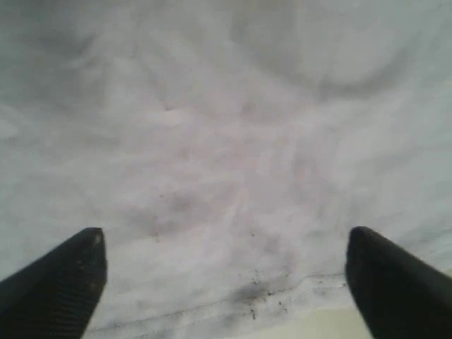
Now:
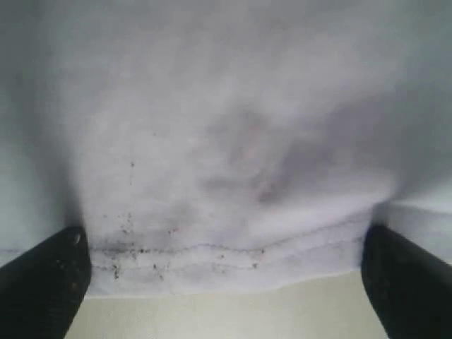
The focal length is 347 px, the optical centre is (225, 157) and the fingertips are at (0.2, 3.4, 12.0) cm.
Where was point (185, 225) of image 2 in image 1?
[294, 267]
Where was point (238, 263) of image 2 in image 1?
[332, 285]
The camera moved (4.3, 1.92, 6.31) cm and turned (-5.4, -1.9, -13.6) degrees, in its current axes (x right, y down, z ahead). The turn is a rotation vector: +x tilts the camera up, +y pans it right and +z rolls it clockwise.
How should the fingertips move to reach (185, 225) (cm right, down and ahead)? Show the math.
Match in image 1: (294, 267)
Lens distortion: small
Corrected for the turn = (294, 267) rotated by (5.4, 1.9, 13.6) degrees = (280, 247)
Disparity in x = 280 − 185 = 95 px
Pixels from centre = 280 − 225 = 55 px
Depth = (focal length × move right − pixels from centre × move ahead) / disparity = (347 × 4.3 − 55 × 6.31) / 95 = (1492.1 − 347.05) / 95 = 1145.05 / 95 = 12.1 cm
Right of the camera = (x − centre x) × depth / focal length = (185 − 225) × 12.1 / 347 = -1.4 cm
Down from the camera = (y − centre y) × depth / focal length = (225 − 157) × 12.1 / 347 = 2.4 cm
From the fingertips = (right, down, depth) − fingertips = (-1.4, 2.4, 12.1) − (0.2, 3.4, 12.0) = (-1.6, -1.0, 0.1) cm
Between the fingers? yes
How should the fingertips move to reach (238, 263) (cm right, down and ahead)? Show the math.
Match in image 1: (332, 285)
Lens distortion: small
Corrected for the turn = (332, 285) rotated by (5.4, 1.9, 13.6) degrees = (312, 272)
Disparity in x = 312 − 238 = 74 px
Pixels from centre = 312 − 225 = 87 px
Depth = (focal length × move right − pixels from centre × move ahead) / disparity = (347 × 4.3 − 87 × 6.31) / 74 = (1492.1 − 548.97) / 74 = 943.13 / 74 = 12.7 cm
Right of the camera = (x − centre x) × depth / focal length = (238 − 225) × 12.7 / 347 = 0.5 cm
Down from the camera = (y − centre y) × depth / focal length = (263 − 157) × 12.7 / 347 = 3.9 cm
From the fingertips = (right, down, depth) − fingertips = (0.5, 3.9, 12.7) − (0.2, 3.4, 12.0) = (0.3, 0.5, 0.7) cm
Between the fingers? yes
